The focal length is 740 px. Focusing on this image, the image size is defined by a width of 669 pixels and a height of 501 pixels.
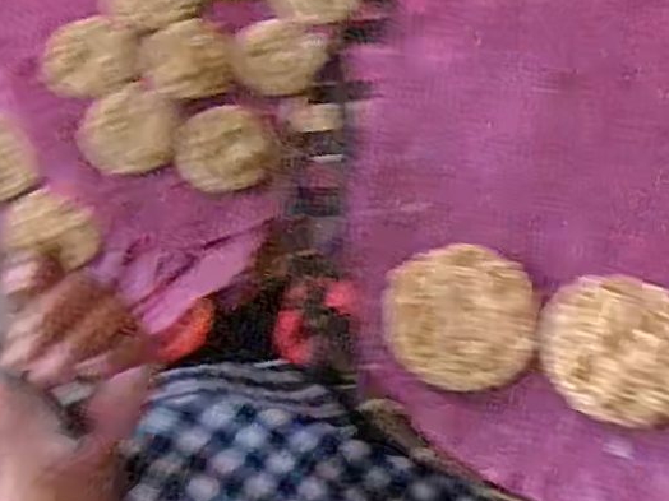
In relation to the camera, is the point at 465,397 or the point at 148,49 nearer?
the point at 465,397

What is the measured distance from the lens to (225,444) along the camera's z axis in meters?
0.416

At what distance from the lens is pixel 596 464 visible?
1.146 feet

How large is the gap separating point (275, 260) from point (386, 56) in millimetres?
248

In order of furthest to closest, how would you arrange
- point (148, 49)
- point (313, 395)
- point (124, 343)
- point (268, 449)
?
point (148, 49) → point (313, 395) → point (268, 449) → point (124, 343)

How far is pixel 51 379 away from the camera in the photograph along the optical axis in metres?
0.332

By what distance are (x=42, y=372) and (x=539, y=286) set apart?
0.777 feet

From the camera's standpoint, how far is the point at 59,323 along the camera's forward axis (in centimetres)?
33.1

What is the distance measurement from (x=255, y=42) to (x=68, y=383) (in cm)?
43.7

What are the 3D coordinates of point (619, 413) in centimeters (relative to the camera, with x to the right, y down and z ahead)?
(14.1, 8.1, 35.3)

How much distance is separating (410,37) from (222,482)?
0.277 metres

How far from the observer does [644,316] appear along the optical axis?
1.195 ft

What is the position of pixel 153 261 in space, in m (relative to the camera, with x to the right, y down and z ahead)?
(-0.147, 0.010, 0.647)

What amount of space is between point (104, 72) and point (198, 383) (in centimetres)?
35.7

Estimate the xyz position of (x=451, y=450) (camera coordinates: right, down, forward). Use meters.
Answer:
(0.059, 0.100, 0.365)

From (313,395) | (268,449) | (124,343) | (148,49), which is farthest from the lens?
(148,49)

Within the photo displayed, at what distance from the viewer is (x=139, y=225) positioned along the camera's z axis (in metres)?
0.652

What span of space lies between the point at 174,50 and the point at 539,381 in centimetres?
48.1

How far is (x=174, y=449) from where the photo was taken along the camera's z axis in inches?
16.08

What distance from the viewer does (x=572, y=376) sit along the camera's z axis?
0.363 meters

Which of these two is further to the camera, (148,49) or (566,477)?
(148,49)

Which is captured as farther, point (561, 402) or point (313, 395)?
point (313, 395)

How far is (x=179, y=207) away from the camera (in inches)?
26.10
